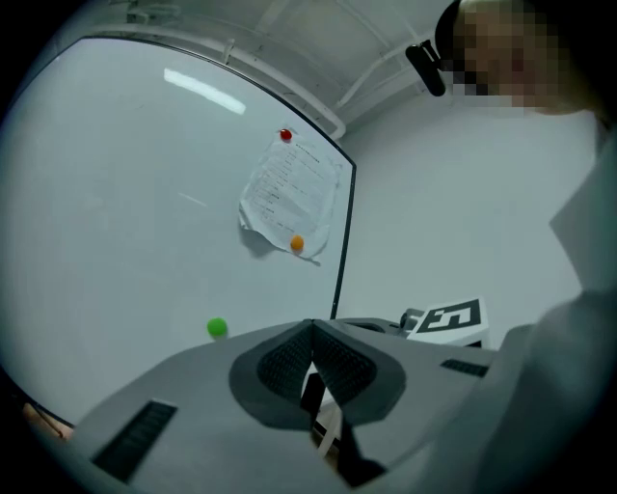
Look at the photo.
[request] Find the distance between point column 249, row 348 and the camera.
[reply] Looking through the camera, point column 249, row 348 is about 2.5 inches away.
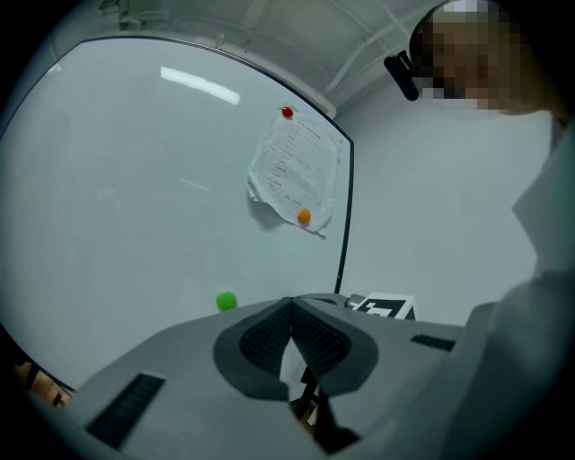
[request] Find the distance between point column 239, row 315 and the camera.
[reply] Looking through the camera, point column 239, row 315 is about 3.0 inches away.
